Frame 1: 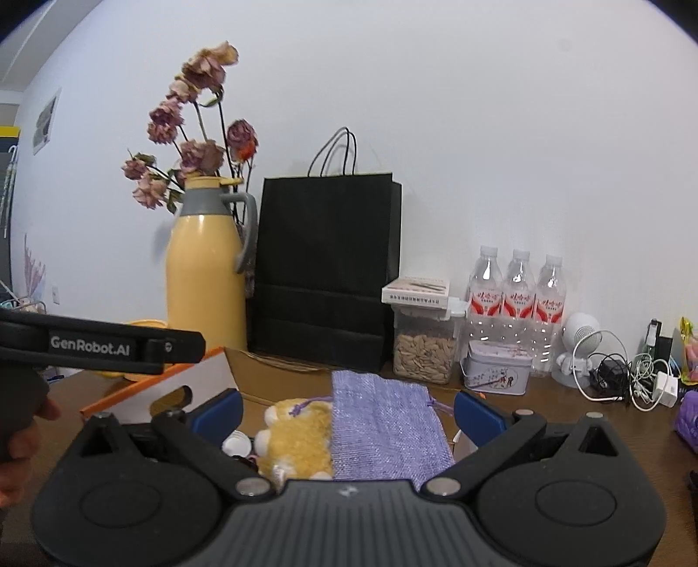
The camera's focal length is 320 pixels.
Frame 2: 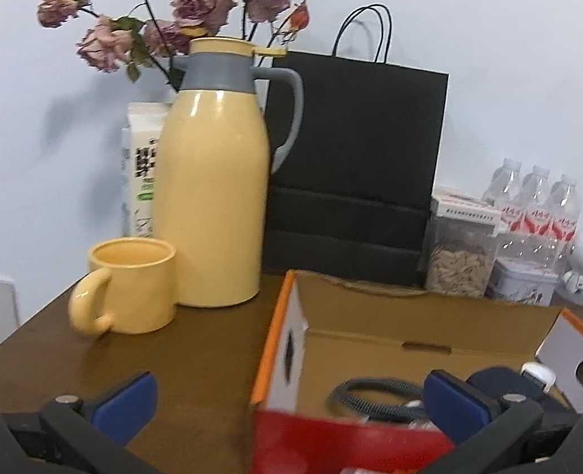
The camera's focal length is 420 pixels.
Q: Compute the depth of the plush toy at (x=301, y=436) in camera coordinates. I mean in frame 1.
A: 21.1 centimetres
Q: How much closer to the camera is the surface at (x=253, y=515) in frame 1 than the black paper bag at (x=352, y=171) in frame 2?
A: 53.8 centimetres
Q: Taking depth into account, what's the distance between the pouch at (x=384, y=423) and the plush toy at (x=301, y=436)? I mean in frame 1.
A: 6.4 centimetres
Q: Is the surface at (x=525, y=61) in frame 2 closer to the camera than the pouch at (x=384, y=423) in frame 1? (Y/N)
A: N
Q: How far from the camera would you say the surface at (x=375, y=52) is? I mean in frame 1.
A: 52.1 centimetres
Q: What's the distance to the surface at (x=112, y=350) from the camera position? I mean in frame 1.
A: 11.1 centimetres
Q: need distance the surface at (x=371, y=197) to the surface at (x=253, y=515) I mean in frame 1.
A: 49.4 centimetres
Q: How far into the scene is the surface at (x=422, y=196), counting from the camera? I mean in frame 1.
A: 57.1 centimetres
